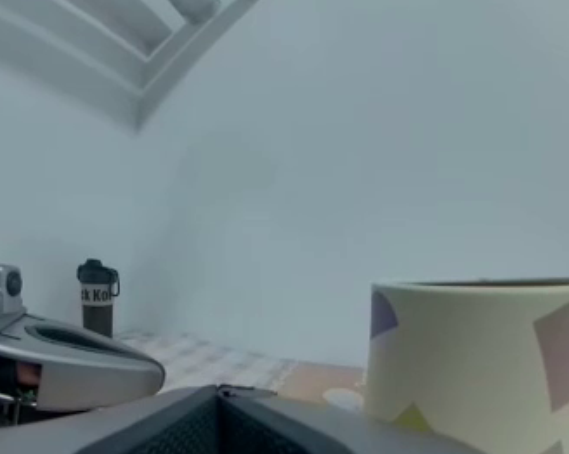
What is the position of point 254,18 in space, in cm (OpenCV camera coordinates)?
(-6.4, -69.1, 75.6)

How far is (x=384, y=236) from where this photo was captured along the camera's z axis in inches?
21.19

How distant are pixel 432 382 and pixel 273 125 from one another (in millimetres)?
647

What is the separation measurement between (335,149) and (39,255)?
773 mm

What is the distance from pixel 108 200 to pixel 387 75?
0.85m

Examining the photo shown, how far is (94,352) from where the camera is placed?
4.38 inches

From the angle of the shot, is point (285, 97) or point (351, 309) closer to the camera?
point (351, 309)

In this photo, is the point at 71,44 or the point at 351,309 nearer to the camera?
the point at 351,309

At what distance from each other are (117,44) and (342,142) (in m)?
0.92

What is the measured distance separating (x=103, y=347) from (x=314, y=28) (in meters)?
0.87

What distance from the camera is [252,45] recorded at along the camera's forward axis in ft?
2.41

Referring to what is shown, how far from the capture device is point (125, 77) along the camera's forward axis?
0.81m

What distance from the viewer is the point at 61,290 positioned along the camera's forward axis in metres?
0.52

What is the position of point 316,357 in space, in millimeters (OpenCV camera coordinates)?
(77, 274, 525)

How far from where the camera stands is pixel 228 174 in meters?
0.68

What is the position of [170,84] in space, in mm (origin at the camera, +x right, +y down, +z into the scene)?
(-377, -523, 821)

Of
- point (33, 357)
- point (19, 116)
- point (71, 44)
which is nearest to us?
point (33, 357)

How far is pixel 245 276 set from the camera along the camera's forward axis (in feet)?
2.00

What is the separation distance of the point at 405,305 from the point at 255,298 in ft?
1.59

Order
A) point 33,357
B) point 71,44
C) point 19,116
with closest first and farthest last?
point 33,357
point 19,116
point 71,44

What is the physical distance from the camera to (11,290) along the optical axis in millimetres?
108

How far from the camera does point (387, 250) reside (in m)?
0.53
